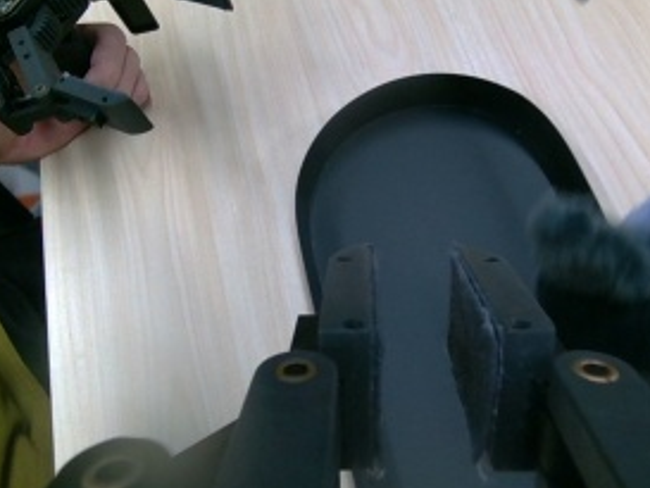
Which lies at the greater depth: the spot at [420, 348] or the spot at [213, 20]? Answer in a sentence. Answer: In terms of distance to the camera, between the spot at [420, 348] and the spot at [213, 20] the larger belongs to the spot at [213, 20].
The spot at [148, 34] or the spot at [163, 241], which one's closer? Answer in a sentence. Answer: Depth-wise, of the spot at [163, 241] and the spot at [148, 34], the nearer is the spot at [163, 241].
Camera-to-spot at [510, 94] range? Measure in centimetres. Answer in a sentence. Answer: From where the picture was taken, the spot at [510, 94] is about 29.0 cm away.
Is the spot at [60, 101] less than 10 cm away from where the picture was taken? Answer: nope
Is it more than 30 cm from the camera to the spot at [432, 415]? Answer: nope
